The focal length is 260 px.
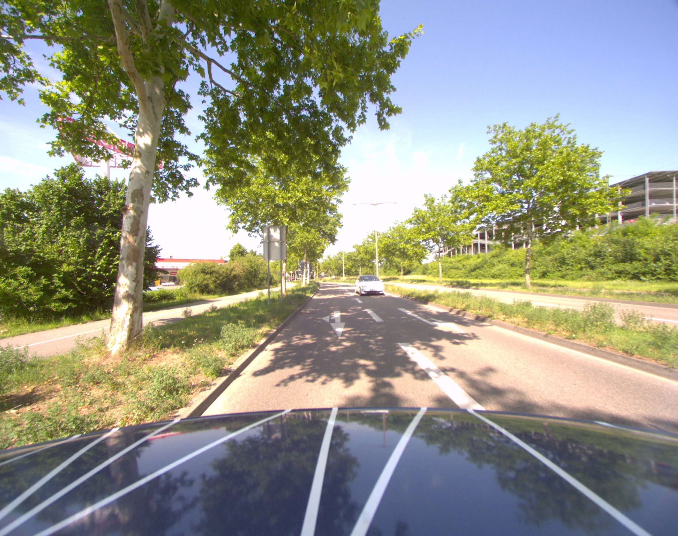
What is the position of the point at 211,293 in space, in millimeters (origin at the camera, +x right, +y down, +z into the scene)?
(-10547, 2114, 21454)

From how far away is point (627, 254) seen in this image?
23.8 metres

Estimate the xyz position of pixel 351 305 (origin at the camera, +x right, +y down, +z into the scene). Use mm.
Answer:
(703, 2075, 14399)

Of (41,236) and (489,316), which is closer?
(489,316)

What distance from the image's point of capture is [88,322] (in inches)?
398

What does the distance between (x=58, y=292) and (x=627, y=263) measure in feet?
128

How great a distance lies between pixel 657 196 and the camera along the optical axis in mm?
61226

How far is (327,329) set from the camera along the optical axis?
8.24 m

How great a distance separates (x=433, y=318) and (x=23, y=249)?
14.7 metres

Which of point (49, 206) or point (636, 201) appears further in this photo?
point (636, 201)

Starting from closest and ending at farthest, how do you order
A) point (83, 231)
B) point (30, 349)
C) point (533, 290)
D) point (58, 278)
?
point (30, 349)
point (58, 278)
point (83, 231)
point (533, 290)

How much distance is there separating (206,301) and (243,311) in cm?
801

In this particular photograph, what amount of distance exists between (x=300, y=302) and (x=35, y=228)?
37.5 ft

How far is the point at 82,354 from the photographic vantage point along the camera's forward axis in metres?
5.07

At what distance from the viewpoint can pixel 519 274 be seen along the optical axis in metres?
36.3

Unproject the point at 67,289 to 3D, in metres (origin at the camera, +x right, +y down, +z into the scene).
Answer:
(-11.16, 0.91, 10.62)

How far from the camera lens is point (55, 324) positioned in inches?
372

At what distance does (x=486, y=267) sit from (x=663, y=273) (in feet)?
84.3

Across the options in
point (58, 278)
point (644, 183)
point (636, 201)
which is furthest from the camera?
point (636, 201)

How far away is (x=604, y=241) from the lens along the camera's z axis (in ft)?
97.3

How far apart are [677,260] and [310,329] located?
2788cm

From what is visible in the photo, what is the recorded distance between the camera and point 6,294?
27.0 ft

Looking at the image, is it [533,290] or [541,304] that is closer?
[541,304]
